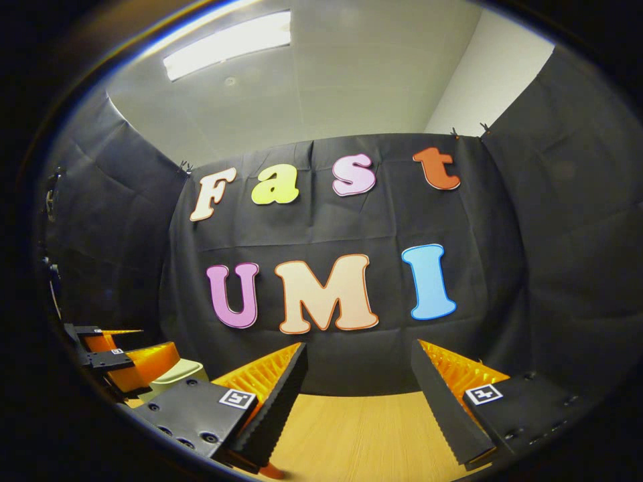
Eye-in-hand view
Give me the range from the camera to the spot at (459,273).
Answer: around 24.9 inches
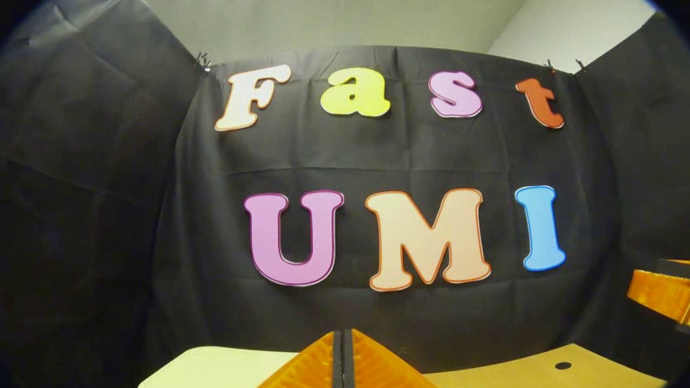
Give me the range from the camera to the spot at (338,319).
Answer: around 26.3 inches
